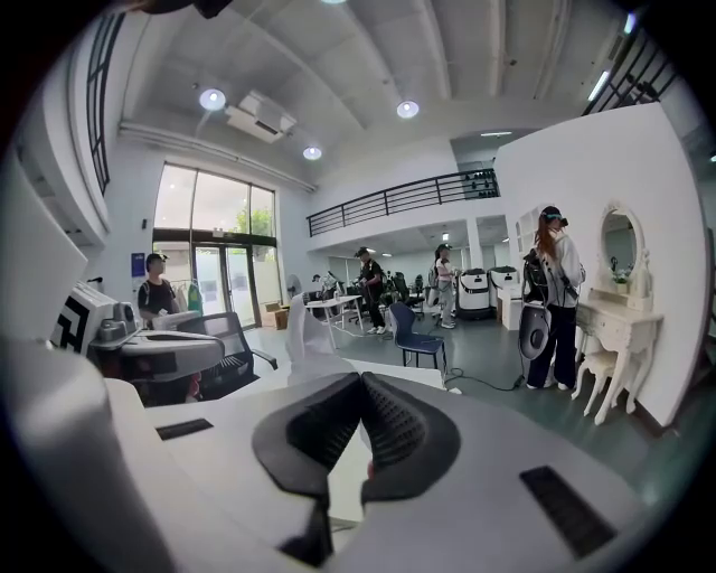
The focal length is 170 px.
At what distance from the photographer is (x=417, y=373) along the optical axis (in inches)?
24.79

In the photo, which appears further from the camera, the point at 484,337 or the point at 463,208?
the point at 463,208

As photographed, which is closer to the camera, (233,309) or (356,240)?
(233,309)

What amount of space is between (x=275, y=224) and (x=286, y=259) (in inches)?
51.22

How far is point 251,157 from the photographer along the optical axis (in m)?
3.81

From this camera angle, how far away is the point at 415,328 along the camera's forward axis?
3647 millimetres

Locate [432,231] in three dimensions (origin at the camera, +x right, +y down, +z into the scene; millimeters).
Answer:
(2259, -1873, 5210)

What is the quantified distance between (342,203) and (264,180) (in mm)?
2820

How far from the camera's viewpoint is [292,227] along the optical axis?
18.732 ft

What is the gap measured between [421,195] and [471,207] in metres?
1.52

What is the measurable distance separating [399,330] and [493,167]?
5.30 meters

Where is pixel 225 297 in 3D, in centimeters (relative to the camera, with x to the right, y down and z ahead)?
(-381.0, 24.9, 393.8)

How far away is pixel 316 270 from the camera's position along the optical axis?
6.64m

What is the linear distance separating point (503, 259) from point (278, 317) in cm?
881.4

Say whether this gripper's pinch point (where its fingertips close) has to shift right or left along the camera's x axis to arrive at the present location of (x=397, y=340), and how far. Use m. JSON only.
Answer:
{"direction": "right", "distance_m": 0.354}

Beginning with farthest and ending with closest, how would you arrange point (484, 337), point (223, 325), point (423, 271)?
point (423, 271) > point (484, 337) > point (223, 325)

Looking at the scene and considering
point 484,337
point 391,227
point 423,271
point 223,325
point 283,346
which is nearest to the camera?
point 223,325

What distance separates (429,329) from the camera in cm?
340.8

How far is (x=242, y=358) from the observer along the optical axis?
1169 mm

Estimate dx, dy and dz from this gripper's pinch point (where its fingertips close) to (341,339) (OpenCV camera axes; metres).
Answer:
(-0.442, 1.013, 3.307)

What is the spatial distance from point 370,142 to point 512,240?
5.49 metres

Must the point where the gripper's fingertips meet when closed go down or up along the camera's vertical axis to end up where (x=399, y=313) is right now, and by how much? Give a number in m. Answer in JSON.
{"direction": "down", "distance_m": 0.220}

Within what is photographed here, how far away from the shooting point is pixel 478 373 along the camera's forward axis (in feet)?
5.54

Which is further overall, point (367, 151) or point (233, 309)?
point (367, 151)

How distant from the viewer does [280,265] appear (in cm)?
540.6

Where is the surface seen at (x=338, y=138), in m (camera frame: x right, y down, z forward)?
(-0.881, -5.262, 4.796)

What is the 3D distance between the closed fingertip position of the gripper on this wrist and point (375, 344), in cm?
307.7
